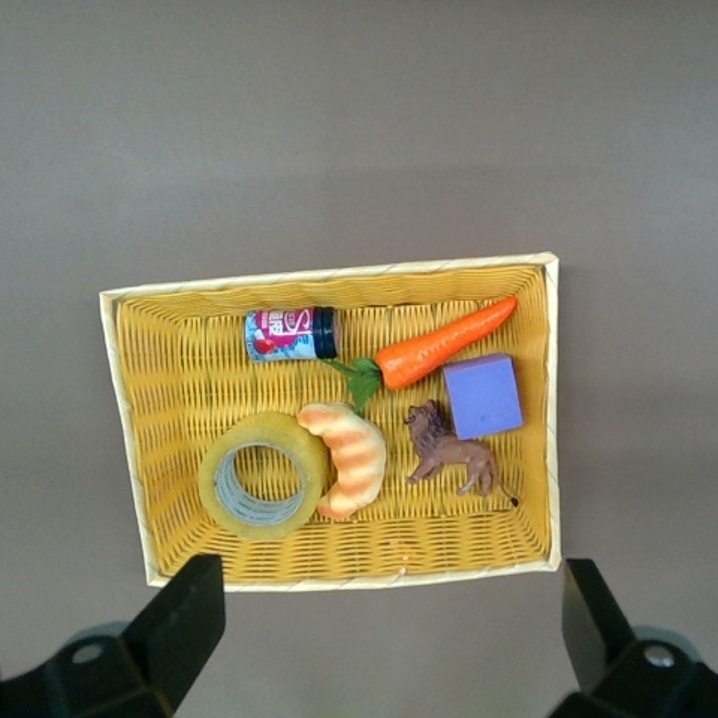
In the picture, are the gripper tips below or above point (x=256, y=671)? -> above
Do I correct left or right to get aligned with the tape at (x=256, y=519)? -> left
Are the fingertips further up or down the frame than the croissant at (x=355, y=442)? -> down
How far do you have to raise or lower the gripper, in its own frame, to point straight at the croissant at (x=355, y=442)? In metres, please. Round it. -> 0.06 metres down
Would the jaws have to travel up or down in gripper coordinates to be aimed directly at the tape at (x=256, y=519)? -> down
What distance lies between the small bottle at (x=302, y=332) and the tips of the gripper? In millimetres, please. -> 369 millimetres
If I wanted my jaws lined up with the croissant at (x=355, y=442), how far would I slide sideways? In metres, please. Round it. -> 0.06 metres to the left
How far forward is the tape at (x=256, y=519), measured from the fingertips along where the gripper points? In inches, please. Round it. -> 14 inches
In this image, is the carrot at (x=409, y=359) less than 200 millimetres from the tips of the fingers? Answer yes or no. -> no
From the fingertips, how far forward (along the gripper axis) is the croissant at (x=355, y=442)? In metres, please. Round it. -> 0.37 metres
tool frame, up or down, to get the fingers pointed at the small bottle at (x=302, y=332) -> up
